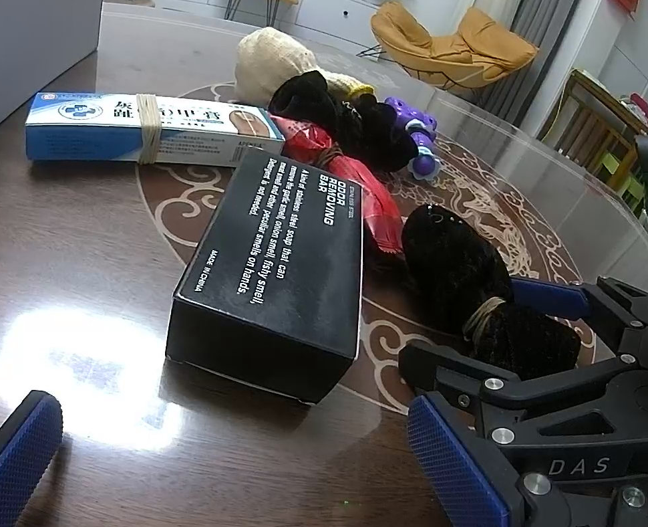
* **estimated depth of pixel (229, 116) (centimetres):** 21.5
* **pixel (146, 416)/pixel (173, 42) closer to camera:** pixel (146, 416)
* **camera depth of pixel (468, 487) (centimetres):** 7.5
